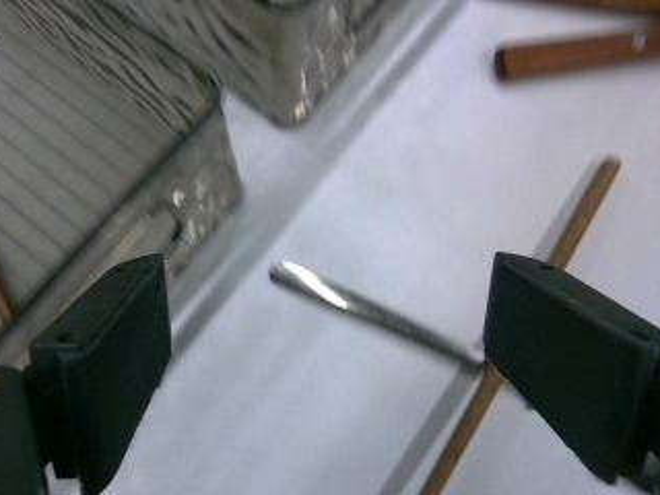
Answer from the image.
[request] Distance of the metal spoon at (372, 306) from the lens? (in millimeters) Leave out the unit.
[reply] 186
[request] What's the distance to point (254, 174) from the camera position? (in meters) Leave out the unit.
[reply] 0.196
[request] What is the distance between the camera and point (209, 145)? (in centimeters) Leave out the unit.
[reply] 13.3
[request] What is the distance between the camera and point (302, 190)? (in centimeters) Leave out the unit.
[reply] 19.6
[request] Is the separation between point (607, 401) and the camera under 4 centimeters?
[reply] no
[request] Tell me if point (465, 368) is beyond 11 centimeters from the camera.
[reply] yes
